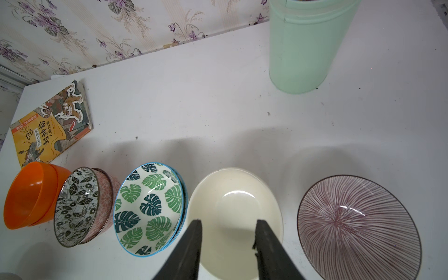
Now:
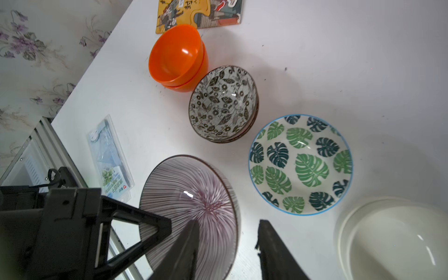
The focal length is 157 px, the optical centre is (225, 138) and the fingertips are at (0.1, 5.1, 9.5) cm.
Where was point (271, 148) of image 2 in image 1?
[144, 204]
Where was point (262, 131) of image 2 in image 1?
[117, 200]
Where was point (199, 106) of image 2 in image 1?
[69, 218]
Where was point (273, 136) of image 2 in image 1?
[136, 196]
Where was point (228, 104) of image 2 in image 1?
[97, 197]
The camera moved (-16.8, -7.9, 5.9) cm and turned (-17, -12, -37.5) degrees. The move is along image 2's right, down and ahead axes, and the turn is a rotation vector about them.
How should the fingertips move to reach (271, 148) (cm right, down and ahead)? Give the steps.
Same point in image 1: (144, 204)
Lens distortion: small
Corrected for the turn = (144, 204) rotated by (17, 12, 37.5) degrees = (176, 109)
Parallax in x = 176 - 271 = -95 px
Pixels from centre = 176 - 225 = -49 px
Depth = (focal length × move right - pixels from centre × move ahead) / parallax = (157 × (-16.8) - (-49) × 5.9) / (-95) = (-2637.6 - (-289.1)) / (-95) = -2348.5 / (-95) = 24.7 cm
Right of the camera ≈ 7.3 cm
Down from the camera ≈ 1.4 cm
Offset = (right, down, depth) - fingertips = (7.3, 1.4, 24.7) - (0.1, 5.1, 9.5) = (7.2, -3.7, 15.2) cm
Would closing now pinch that exact spot? no
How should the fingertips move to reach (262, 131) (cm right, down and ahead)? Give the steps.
Same point in image 1: (117, 200)
Lens distortion: small
Corrected for the turn = (117, 200) rotated by (17, 12, 37.5) degrees = (160, 92)
Parallax in x = 160 - 262 = -102 px
Pixels from centre = 160 - 225 = -65 px
Depth = (focal length × move right - pixels from centre × move ahead) / parallax = (157 × (-16.8) - (-65) × 5.9) / (-102) = (-2637.6 - (-383.5)) / (-102) = -2254.1 / (-102) = 22.1 cm
Right of the camera = (x - centre x) × depth / focal length = (262 - 225) × 22.1 / 157 = 5.2 cm
Down from the camera = (y - centre y) × depth / focal length = (131 - 138) × 22.1 / 157 = -1.0 cm
Offset = (right, down, depth) - fingertips = (5.2, -1.0, 22.1) - (0.1, 5.1, 9.5) = (5.1, -6.1, 12.6) cm
Would closing now pinch that exact spot? no
